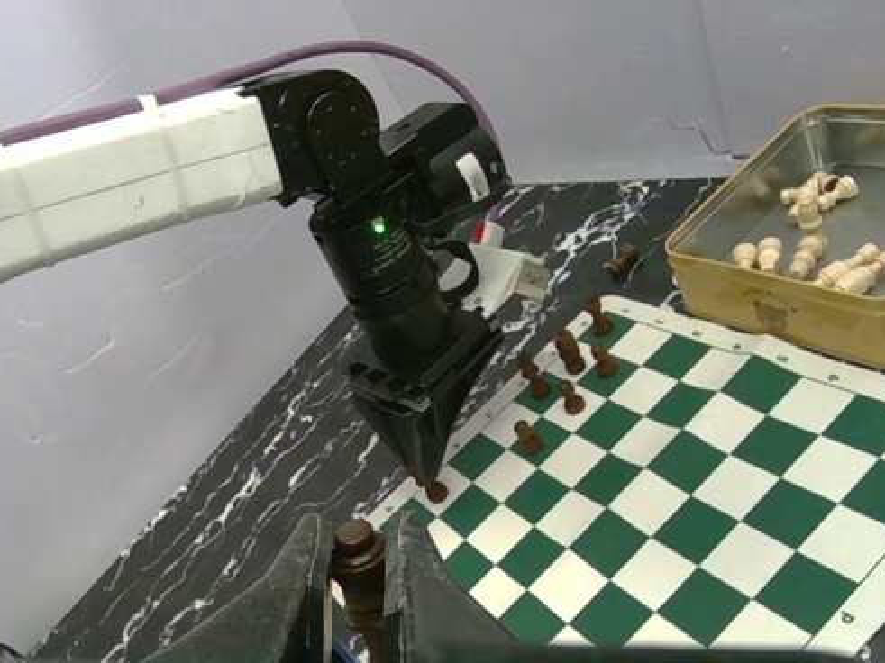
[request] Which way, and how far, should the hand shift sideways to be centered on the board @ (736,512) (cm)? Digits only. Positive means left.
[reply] -20
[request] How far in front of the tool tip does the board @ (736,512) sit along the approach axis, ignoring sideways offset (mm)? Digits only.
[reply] 176
